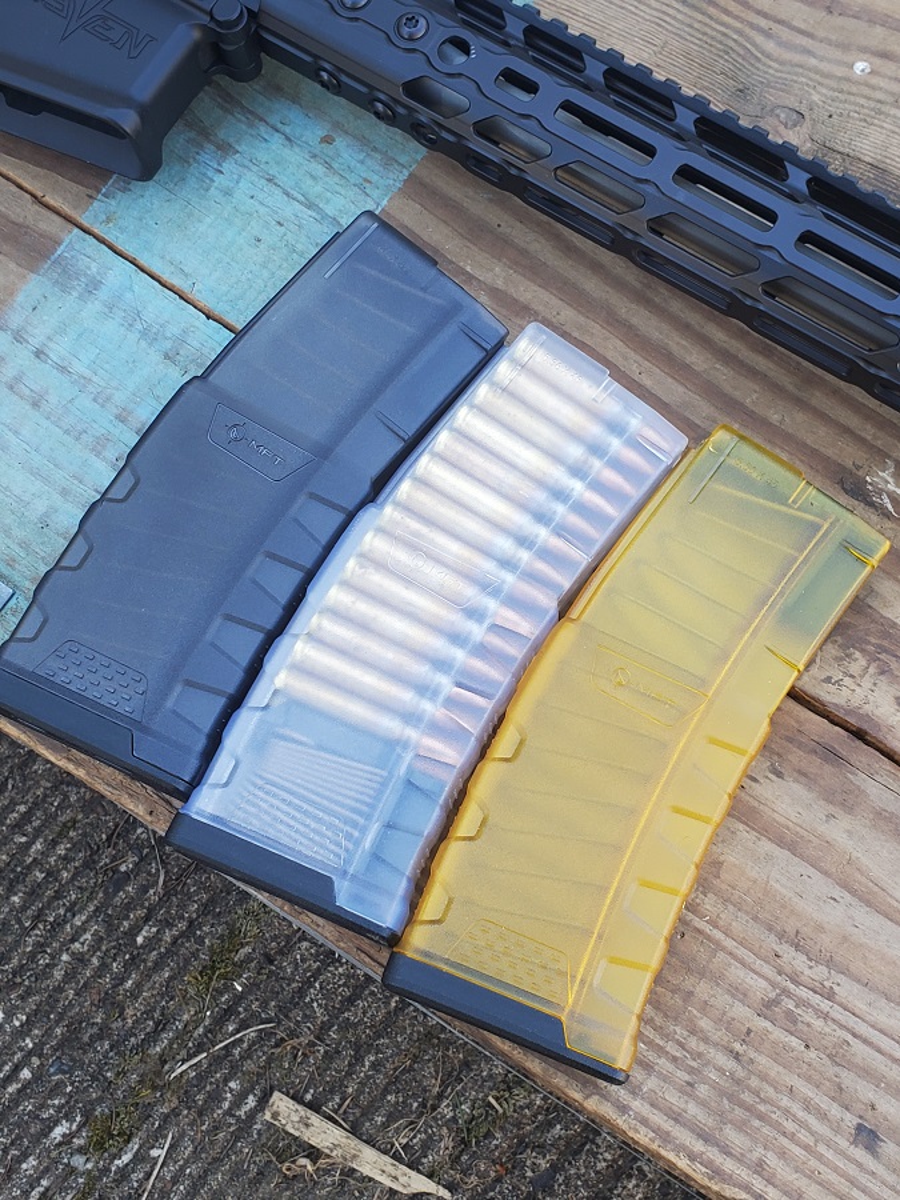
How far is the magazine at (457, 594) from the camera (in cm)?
27.1
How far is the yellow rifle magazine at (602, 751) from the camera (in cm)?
26.4
